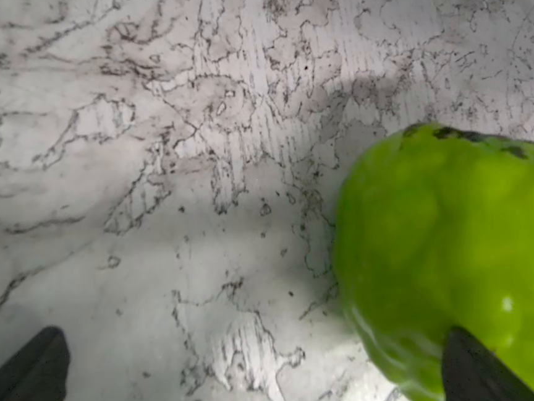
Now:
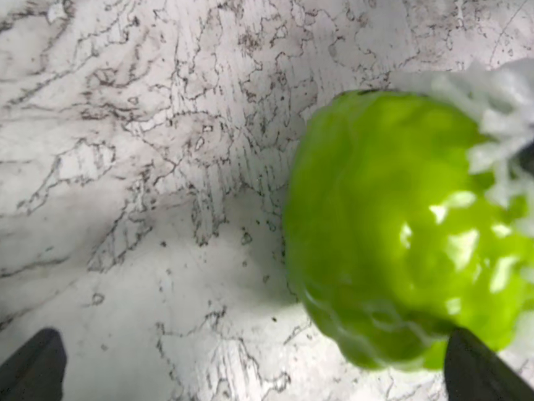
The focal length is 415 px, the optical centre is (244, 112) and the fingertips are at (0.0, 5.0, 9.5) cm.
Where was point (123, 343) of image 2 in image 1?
[138, 309]
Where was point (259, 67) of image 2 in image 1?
[283, 34]
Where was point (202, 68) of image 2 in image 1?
[226, 31]
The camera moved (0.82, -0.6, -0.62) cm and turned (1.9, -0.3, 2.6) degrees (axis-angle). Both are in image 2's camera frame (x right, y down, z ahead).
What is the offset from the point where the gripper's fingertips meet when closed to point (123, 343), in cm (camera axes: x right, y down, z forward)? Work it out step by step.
Same point in image 1: (138, 309)
Lens distortion: small
Without the rotation = (138, 309) rotated by (-1.9, 0.3, -2.6) degrees = (148, 331)
Disparity in x = 148 - 123 = 25 px
Pixels from centre = 148 - 244 = -96 px
Depth = (focal length * move right - pixels from centre * move ahead) / disparity = (415 * 0.82 - (-96) * (-0.62)) / 25 = (340.3 - 59.52) / 25 = 280.78 / 25 = 11.2 cm
Right of the camera ≈ -3.3 cm
Down from the camera ≈ 5.8 cm
Offset = (right, down, depth) - fingertips = (-3.3, 5.8, 11.2) - (0.0, 5.0, 9.5) = (-3.3, 0.8, 1.7) cm
Between the fingers? maybe
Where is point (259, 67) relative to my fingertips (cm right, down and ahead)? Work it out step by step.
Same point in image 1: (283, 34)
Lens distortion: small
Without the rotation = (283, 34) rotated by (-1.9, 0.3, -2.6) degrees = (282, 46)
Disparity in x = 282 - 259 = 23 px
Pixels from centre = 282 - 244 = 38 px
Depth = (focal length * move right - pixels from centre * move ahead) / disparity = (415 * 0.82 - 38 * (-0.62)) / 23 = (340.3 - (-23.56)) / 23 = 363.86 / 23 = 15.8 cm
Right of the camera = (x - centre x) * depth / focal length = (259 - 244) * 15.8 / 415 = 0.6 cm
Down from the camera = (y - centre y) * depth / focal length = (67 - 112) * 15.8 / 415 = -1.7 cm
Offset = (right, down, depth) - fingertips = (0.6, -1.7, 15.8) - (0.0, 5.0, 9.5) = (0.6, -6.7, 6.3) cm
Between the fingers? no
